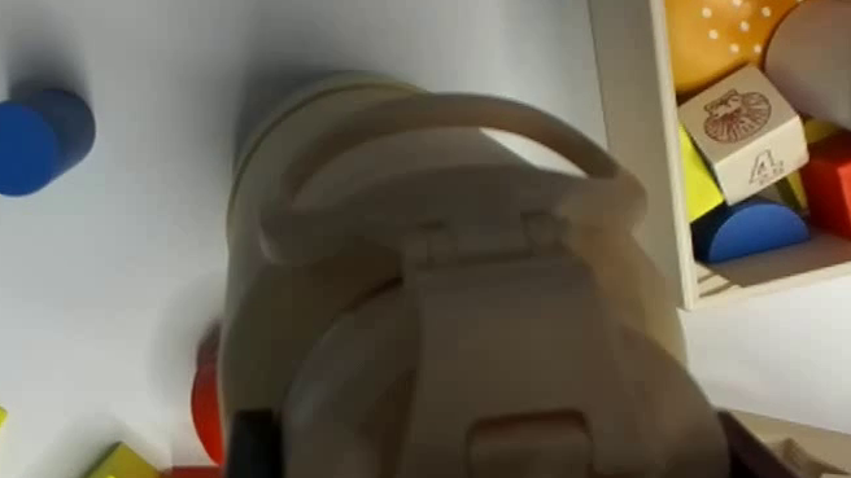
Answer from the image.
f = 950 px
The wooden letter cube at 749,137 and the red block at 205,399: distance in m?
0.211 m
